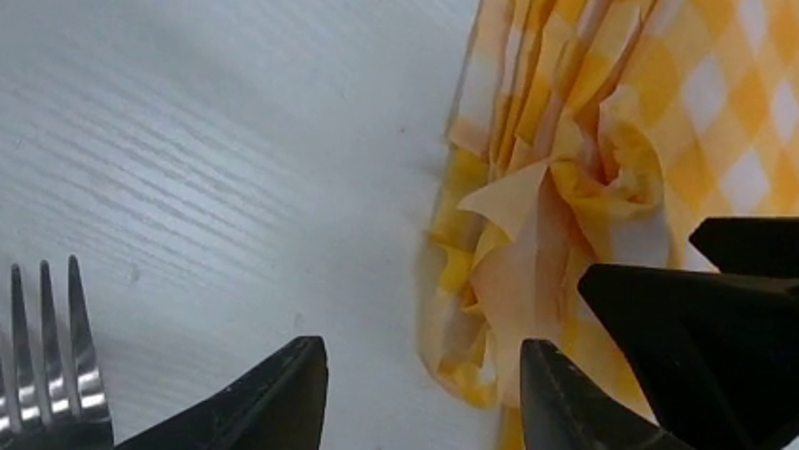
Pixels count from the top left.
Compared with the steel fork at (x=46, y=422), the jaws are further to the right in the image.
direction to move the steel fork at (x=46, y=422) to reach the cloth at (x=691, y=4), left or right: right
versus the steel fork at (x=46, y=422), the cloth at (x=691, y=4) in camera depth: farther
